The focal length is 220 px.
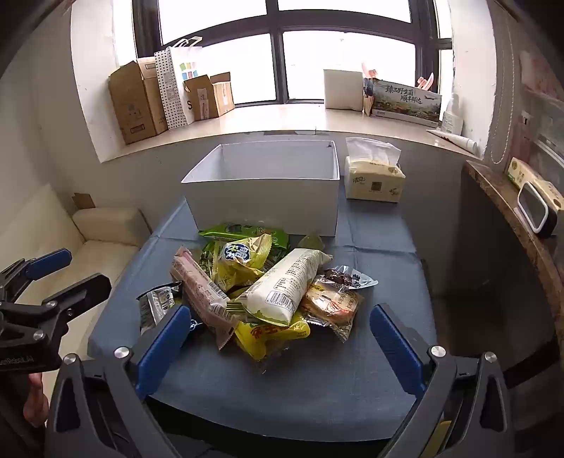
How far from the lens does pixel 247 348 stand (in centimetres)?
22.9

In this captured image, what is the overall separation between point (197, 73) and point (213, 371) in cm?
117.1

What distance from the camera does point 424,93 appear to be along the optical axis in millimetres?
537

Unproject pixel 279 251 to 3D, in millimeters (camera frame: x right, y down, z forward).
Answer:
(2, 12, 367)

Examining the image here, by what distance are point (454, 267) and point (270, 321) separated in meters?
0.942

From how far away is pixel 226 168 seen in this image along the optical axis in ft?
1.805

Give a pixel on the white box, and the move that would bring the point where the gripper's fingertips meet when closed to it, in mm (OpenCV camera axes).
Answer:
(264, 190), offset (-23, -125, 224)

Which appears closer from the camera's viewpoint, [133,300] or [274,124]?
[133,300]

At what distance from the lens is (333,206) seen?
0.353 meters

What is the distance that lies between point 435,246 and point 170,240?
0.873 m

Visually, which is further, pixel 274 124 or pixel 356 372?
pixel 274 124

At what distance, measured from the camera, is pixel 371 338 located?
0.255m

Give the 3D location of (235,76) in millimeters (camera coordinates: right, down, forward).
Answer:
(-219, -870, 868)

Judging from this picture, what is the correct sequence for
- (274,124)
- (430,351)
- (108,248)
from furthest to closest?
(108,248), (274,124), (430,351)

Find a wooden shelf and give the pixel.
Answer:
(511, 208)

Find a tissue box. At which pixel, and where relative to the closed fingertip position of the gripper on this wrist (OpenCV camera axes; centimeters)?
(375,180), offset (21.7, -17.9, 30.5)

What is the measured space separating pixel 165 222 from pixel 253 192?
0.889ft

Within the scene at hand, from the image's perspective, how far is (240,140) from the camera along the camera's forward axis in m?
0.561

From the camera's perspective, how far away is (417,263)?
33.5cm

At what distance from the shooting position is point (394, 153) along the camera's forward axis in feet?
1.335
